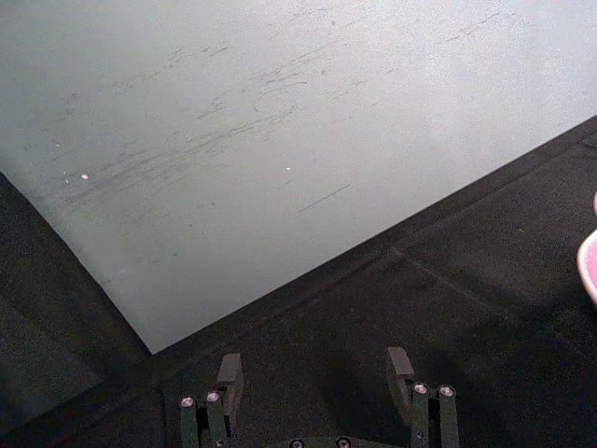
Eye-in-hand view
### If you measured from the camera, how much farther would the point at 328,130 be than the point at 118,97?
around 13.5cm

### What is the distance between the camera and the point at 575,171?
around 42.5cm

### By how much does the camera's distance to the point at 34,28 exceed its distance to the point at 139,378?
around 13.6cm

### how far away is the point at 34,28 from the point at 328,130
around 49.0cm

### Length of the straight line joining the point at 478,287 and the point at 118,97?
around 57.7cm

